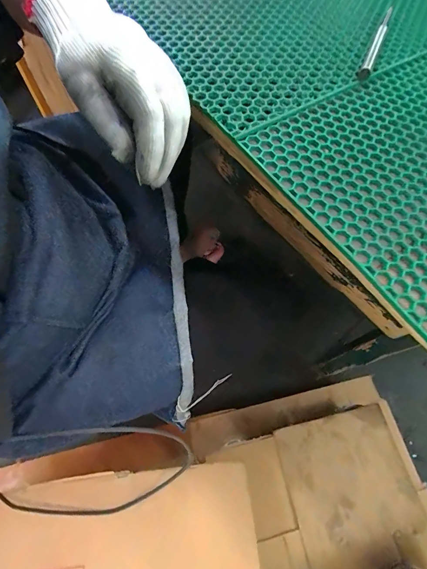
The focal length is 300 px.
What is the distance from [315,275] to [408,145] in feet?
1.86

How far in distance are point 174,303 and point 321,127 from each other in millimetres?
235

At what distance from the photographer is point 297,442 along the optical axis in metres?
0.57

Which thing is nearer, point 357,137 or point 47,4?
point 47,4

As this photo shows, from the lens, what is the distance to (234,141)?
262mm

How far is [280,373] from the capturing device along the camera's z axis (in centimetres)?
93.7

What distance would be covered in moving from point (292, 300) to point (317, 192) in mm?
680

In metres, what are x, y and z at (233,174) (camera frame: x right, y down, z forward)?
(0.031, -0.169, 0.463)

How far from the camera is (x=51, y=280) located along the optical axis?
27.2 centimetres

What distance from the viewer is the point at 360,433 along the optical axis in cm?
58.0

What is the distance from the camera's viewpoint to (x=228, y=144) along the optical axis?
275 millimetres

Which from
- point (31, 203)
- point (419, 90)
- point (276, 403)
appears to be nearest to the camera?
point (31, 203)

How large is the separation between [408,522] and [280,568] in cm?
23.4

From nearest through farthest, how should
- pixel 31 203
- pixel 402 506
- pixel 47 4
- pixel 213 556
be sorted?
pixel 47 4 < pixel 31 203 < pixel 213 556 < pixel 402 506

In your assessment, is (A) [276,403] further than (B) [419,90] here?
Yes

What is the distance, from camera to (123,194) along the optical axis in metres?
0.44

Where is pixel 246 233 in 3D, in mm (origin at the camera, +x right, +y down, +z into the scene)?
(100, -154, 908)

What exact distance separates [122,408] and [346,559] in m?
0.47

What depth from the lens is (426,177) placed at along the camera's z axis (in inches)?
9.97

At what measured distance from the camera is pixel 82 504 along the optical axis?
17.52 inches

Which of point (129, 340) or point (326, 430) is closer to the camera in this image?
point (129, 340)

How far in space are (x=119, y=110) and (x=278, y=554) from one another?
2.168 ft

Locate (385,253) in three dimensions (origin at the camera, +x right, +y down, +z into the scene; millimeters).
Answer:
(126, -23, 222)
